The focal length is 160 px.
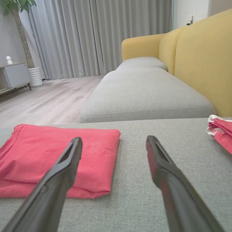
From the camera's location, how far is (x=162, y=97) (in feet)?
2.142

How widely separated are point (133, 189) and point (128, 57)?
2.761 meters

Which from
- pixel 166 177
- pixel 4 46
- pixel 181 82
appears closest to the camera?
pixel 166 177

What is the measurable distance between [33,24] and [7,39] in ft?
2.972

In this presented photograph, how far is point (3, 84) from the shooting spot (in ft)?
7.958

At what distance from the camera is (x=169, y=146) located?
295 millimetres

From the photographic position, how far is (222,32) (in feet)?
2.060

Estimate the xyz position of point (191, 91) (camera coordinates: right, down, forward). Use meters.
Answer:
(0.325, -0.102, 0.696)

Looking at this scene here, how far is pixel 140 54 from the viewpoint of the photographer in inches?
104.80

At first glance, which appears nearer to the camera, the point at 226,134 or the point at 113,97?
the point at 226,134

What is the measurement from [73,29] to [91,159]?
3.807m

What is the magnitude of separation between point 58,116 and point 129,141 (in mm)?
1374

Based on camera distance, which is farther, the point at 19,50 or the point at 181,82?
the point at 19,50

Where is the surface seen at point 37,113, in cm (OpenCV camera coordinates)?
(-85.4, -3.3, 171.8)

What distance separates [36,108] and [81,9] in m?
2.488

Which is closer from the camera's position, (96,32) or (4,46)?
(4,46)

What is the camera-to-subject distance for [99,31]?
11.100ft

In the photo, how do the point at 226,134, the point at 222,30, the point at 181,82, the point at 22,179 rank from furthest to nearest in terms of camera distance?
the point at 181,82, the point at 222,30, the point at 226,134, the point at 22,179

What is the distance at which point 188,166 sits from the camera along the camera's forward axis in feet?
0.795

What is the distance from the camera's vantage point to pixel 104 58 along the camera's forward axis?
3569 millimetres

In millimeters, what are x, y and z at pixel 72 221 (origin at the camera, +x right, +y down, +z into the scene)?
(-51, 126, 177)

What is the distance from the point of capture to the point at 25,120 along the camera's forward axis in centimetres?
156.5

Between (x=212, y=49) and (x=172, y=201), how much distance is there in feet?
2.669
